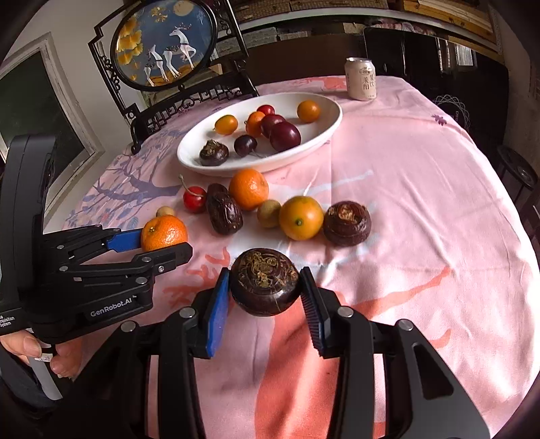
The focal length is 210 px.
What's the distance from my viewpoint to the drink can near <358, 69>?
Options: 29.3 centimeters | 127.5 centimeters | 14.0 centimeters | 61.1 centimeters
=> 29.3 centimeters
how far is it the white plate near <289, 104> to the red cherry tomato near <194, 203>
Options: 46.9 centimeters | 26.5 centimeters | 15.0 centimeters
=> 26.5 centimeters
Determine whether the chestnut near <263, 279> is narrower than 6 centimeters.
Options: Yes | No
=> Yes
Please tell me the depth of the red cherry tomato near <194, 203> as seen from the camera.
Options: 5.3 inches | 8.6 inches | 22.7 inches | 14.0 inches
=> 8.6 inches
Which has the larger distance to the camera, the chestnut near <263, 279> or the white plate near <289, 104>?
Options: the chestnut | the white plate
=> the white plate
